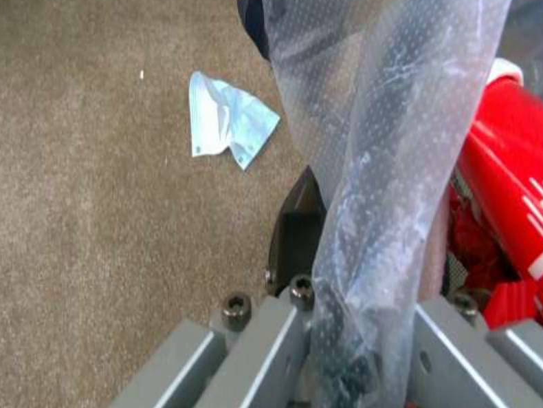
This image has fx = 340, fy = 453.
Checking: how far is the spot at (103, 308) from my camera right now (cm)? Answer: 39.5
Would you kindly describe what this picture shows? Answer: A gripper holds a piece of clear, dotted plastic above a brown carpet, with a crumpled light blue and white scrap on the floor and red items at the right.
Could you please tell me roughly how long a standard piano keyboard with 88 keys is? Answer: About 1.2 metres (4 feet)
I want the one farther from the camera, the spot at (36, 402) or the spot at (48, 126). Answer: spot at (48, 126)
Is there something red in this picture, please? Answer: Yes, there is something red on the right side.
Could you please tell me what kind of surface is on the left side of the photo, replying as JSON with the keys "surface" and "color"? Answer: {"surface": "carpet", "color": "brown"}
